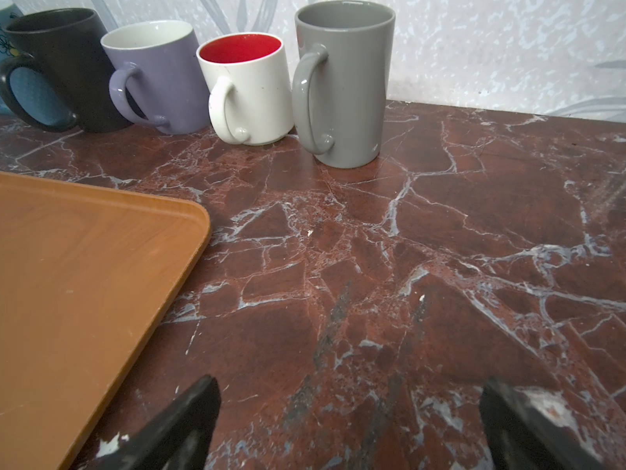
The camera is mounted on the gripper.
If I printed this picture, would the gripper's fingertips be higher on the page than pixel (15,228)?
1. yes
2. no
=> 2. no
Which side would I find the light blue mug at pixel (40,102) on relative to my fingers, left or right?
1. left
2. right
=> 1. left
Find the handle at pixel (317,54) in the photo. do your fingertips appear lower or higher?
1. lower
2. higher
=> 1. lower
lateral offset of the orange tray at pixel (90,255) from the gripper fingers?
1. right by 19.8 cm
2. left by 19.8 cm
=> 2. left by 19.8 cm
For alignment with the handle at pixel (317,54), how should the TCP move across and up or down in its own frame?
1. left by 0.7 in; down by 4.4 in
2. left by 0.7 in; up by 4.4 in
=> 2. left by 0.7 in; up by 4.4 in
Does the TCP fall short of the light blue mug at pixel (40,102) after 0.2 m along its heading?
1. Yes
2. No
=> 1. Yes
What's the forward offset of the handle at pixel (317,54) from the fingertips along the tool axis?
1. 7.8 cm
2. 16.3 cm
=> 2. 16.3 cm
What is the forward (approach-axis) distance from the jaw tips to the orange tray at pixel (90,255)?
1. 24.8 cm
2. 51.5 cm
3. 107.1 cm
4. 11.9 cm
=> 4. 11.9 cm
